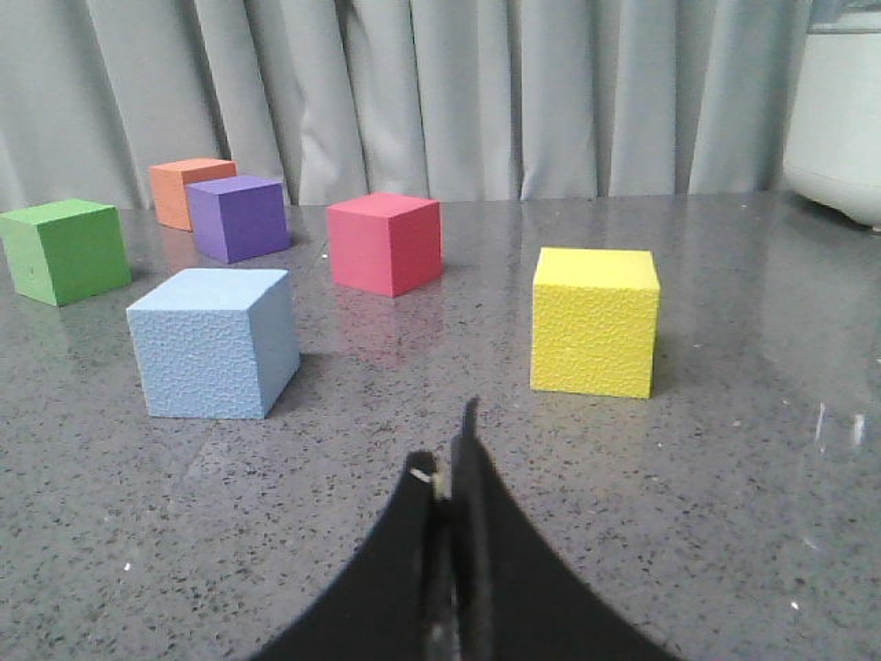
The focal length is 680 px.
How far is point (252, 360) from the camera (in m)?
0.325
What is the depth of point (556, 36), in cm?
68.8
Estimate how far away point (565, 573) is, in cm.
7.7
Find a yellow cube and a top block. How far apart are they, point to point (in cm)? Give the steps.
Yellow cube: at (595, 296), depth ≈ 32.7 cm
Top block: at (387, 248), depth ≈ 47.6 cm
Offset across the image ≈ 11.7 cm
Depth offset = 47.6 − 32.7 = 14.9 cm
Distance = √(offset across the image² + depth offset²) = √(11.7² + 14.9²) = 18.9 cm
